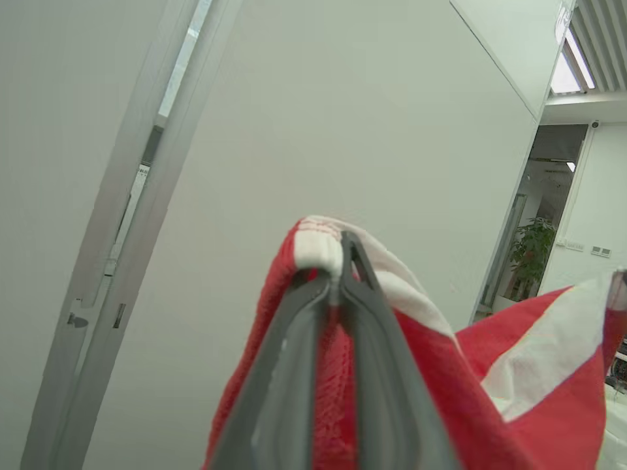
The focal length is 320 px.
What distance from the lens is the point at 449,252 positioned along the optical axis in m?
0.852

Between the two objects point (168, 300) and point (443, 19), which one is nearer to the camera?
point (168, 300)

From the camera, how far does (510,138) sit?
90.5cm

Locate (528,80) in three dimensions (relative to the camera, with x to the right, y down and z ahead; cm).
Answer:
(63.0, -45.3, 88.4)

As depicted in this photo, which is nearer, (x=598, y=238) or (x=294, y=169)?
(x=294, y=169)

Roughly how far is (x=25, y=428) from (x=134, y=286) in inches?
8.68

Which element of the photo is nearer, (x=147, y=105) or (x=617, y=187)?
(x=147, y=105)

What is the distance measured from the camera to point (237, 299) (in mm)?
531

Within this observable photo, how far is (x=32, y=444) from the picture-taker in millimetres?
412

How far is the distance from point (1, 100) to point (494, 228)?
3.608ft

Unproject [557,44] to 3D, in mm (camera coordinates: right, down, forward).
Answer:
(771, -602, 934)

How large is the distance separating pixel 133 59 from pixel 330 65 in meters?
0.296

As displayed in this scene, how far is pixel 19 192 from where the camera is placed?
34.9 cm

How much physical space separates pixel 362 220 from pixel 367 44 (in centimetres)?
32.5

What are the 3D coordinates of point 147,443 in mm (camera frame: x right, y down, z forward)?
(-257, 325, 501)

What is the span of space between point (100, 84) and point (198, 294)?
30.3 centimetres

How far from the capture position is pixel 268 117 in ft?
1.597

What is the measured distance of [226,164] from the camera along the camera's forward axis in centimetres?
47.0

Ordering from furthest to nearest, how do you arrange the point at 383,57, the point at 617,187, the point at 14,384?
the point at 617,187 → the point at 383,57 → the point at 14,384

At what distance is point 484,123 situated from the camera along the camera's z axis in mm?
814

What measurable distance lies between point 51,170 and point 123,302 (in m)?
0.187

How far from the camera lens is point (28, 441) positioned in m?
0.408

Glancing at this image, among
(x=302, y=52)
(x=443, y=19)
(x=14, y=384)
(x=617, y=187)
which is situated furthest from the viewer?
(x=617, y=187)
